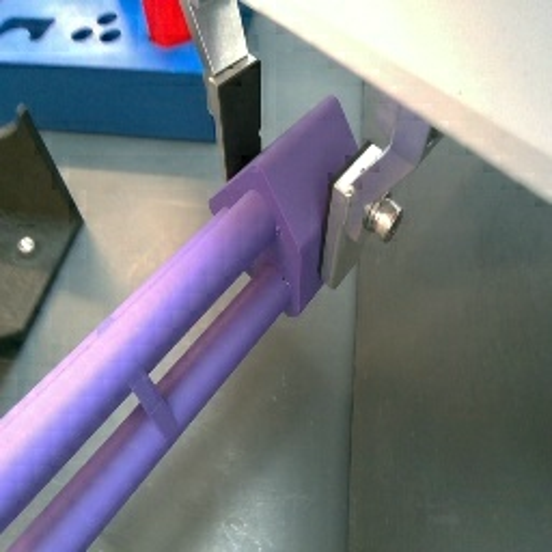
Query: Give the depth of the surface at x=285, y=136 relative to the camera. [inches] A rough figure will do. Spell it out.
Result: five inches
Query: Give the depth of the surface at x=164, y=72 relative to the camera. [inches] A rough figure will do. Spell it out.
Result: ten inches
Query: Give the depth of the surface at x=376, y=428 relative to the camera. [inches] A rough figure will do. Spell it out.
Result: six inches
